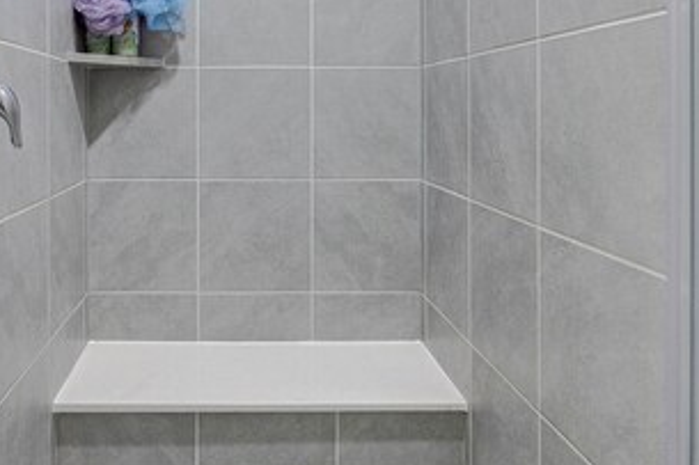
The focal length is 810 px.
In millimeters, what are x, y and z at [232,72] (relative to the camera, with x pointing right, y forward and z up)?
(-290, 1971, 395)

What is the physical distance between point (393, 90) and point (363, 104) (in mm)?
81

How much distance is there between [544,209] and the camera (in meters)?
1.19

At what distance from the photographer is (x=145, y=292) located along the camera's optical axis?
6.52 feet

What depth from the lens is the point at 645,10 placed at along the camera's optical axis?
0.89 m

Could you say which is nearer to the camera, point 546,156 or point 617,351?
point 617,351

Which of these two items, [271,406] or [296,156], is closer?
[271,406]

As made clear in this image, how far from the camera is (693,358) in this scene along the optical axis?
0.53 meters

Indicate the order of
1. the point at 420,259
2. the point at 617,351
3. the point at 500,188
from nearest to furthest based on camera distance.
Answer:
the point at 617,351 < the point at 500,188 < the point at 420,259

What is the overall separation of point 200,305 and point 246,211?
0.26 meters

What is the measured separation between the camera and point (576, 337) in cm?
108

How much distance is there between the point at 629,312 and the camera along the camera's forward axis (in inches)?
37.2

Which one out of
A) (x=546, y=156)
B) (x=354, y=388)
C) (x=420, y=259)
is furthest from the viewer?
(x=420, y=259)

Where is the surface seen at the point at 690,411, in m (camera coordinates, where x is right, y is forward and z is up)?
(0.21, 0.54, -0.11)

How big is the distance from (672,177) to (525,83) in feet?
2.47

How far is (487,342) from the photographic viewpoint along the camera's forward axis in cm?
149

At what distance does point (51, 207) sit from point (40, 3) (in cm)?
38

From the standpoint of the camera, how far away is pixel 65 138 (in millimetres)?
1666

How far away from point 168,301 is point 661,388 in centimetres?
136

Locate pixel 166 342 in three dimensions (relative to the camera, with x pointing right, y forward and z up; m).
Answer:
(-0.46, 2.00, -0.27)

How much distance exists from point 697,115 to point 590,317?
565mm

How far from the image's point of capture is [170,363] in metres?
1.85

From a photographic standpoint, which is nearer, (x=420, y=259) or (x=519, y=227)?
(x=519, y=227)
